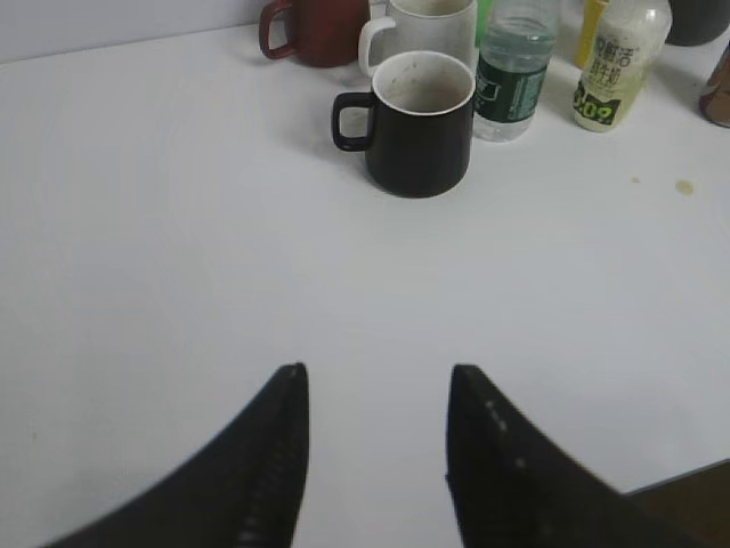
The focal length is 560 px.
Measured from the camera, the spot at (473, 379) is 108 millimetres away.
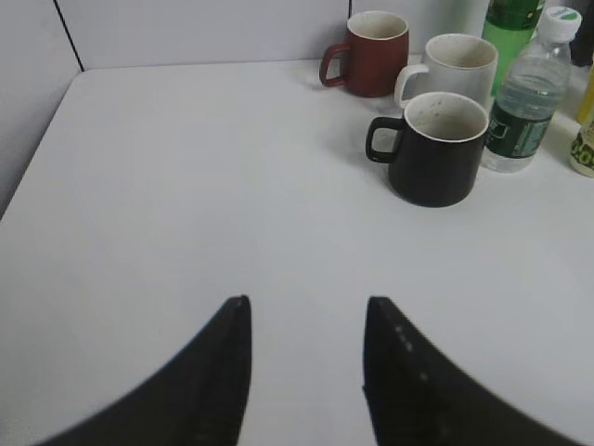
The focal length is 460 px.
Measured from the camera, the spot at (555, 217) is 467 millimetres away.
